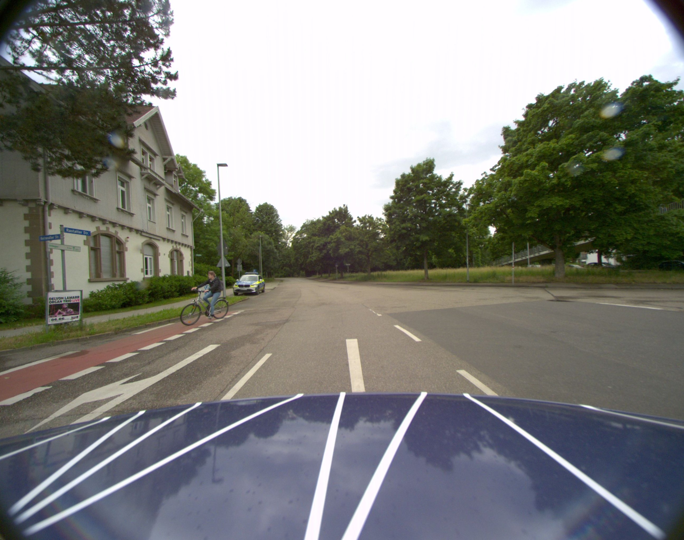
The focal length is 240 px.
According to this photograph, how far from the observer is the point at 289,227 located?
232ft

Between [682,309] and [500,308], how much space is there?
4.89m

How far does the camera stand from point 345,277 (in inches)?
1818

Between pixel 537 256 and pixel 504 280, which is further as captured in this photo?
pixel 537 256

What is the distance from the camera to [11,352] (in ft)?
18.5

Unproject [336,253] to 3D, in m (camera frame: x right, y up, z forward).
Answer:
(-1.05, 2.80, 34.70)

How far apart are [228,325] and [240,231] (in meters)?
31.8

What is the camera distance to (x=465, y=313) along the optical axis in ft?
26.7

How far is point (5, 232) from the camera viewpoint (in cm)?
947

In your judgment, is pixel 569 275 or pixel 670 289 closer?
pixel 670 289

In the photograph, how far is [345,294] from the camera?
1684 centimetres

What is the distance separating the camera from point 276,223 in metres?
63.5

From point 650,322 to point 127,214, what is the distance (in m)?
23.6

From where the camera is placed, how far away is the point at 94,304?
10.5 metres

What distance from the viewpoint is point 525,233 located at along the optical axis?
16769 mm

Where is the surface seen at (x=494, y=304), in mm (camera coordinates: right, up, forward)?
(6037, -1287, 9562)

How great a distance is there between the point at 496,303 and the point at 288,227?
70.6m

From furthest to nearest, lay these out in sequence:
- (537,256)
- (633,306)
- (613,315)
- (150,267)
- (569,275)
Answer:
1. (537,256)
2. (569,275)
3. (150,267)
4. (633,306)
5. (613,315)

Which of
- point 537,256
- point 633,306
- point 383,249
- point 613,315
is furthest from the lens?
point 537,256

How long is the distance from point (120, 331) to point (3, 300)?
4.12 meters

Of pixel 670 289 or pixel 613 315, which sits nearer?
pixel 613 315

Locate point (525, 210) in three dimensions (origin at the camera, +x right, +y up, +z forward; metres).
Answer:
(12.45, 4.25, 16.40)

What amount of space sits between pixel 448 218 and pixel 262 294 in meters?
17.2
